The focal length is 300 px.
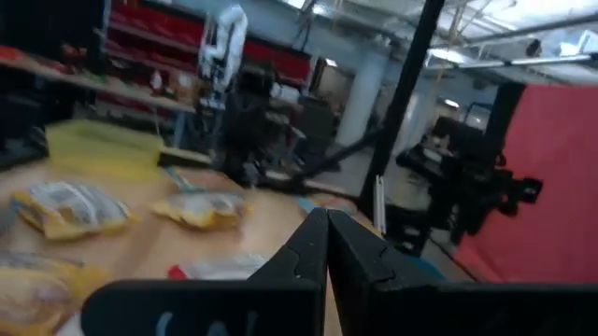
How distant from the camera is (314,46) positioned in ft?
14.486

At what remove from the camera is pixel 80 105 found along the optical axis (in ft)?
10.036

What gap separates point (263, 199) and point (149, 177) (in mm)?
254

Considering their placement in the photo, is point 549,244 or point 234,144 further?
point 549,244

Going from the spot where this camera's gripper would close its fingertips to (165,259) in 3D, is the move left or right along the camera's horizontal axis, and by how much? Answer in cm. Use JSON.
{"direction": "left", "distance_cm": 19.4}

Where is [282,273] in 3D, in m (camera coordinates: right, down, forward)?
(-0.004, 0.021, 0.061)

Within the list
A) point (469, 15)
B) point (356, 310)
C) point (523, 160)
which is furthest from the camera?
point (469, 15)

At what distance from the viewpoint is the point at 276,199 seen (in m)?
0.751

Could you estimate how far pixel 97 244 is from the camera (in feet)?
1.298

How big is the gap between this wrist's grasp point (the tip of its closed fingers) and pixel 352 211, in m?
0.643

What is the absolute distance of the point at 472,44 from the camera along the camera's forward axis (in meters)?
4.385

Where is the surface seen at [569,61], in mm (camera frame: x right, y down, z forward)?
(3426, -1412, 3823)

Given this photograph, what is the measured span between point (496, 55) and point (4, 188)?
5.330m

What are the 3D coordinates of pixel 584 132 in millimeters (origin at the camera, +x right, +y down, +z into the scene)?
(2198, -307, 2323)

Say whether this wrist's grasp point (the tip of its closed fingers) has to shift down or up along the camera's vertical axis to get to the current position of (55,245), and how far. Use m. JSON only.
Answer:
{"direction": "down", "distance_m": 0.072}

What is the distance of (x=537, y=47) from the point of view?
3981mm

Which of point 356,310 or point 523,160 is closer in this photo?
point 356,310

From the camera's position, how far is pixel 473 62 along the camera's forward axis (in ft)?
14.455

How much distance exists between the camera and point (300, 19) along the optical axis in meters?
4.330

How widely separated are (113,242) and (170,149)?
1.510 feet

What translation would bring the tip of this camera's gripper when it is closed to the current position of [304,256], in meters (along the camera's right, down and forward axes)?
(-0.009, 0.000, -0.041)

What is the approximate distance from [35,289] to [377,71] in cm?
480.1

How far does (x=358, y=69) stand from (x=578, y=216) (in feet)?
10.477

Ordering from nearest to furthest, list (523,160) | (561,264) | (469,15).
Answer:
(561,264) < (523,160) < (469,15)

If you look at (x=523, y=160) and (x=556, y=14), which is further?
(x=556, y=14)

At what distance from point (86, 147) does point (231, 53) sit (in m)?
2.726

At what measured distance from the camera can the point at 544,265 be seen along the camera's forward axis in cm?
238.5
